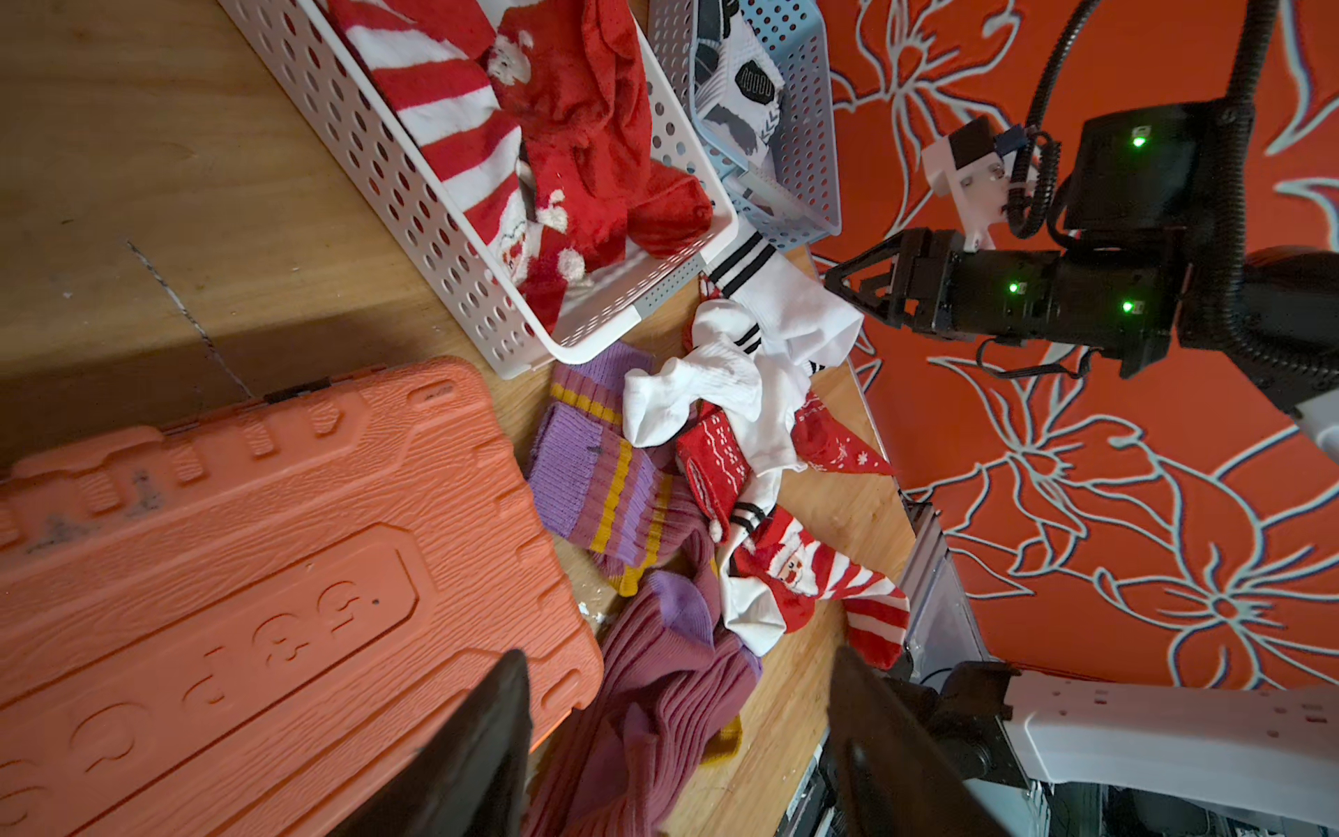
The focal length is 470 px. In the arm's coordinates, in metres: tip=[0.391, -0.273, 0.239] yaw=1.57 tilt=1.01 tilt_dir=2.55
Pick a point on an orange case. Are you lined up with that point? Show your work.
Orange case: pixel (272, 577)
Spot straight below the gripper: (445, 615)
Offset right in the image ≈ -0.064 m
Offset up in the image ≈ 0.016 m
Image right, in the arm's axes = (cos(yaw), sin(yaw)) = (cos(1.57), sin(1.57)) = (0.001, 1.000)
Image up, in the arm's axes = (-sin(yaw), cos(yaw)) = (-1.000, 0.001)
Move = offset right * image right + offset up * image up = -0.064 * (0.001, 1.000) + 0.016 * (-1.000, 0.001) = (-0.016, -0.064) m
Target = tip + move = (0.391, -0.273) + (-0.016, -0.064) = (0.375, -0.337) m
Length of the move = sqrt((-0.016)^2 + (-0.064)^2) = 0.066 m
Lined up (within 0.02 m)? 0.066 >= 0.02, so no
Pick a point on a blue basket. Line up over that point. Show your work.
Blue basket: pixel (792, 207)
Spot straight below the gripper: (445, 615)
Offset right in the image ≈ 0.251 m
Offset up in the image ≈ 0.316 m
Image right, in the arm's axes = (cos(yaw), sin(yaw)) = (cos(1.57), sin(1.57)) = (0.001, 1.000)
Image up, in the arm's axes = (-sin(yaw), cos(yaw)) = (-1.000, 0.001)
Move = offset right * image right + offset up * image up = 0.251 * (0.001, 1.000) + 0.316 * (-1.000, 0.001) = (-0.316, 0.251) m
Target = tip + move = (0.391, -0.273) + (-0.316, 0.251) = (0.075, -0.022) m
Length of the move = sqrt((-0.316)^2 + 0.251^2) = 0.404 m
Lined up before the move (within 0.02 m)? 0.404 >= 0.02, so no
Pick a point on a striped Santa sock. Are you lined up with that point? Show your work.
Striped Santa sock: pixel (420, 44)
Spot straight below the gripper: (445, 615)
Offset right in the image ≈ -0.054 m
Offset up in the image ≈ 0.245 m
Image right, in the arm's axes = (cos(yaw), sin(yaw)) = (cos(1.57), sin(1.57)) = (0.001, 1.000)
Image up, in the arm's axes = (-sin(yaw), cos(yaw)) = (-1.000, 0.001)
Move = offset right * image right + offset up * image up = -0.054 * (0.001, 1.000) + 0.245 * (-1.000, 0.001) = (-0.245, -0.054) m
Target = tip + move = (0.391, -0.273) + (-0.245, -0.054) = (0.146, -0.327) m
Length of the move = sqrt((-0.245)^2 + (-0.054)^2) = 0.251 m
Lined up (within 0.02 m)? 0.251 >= 0.02, so no
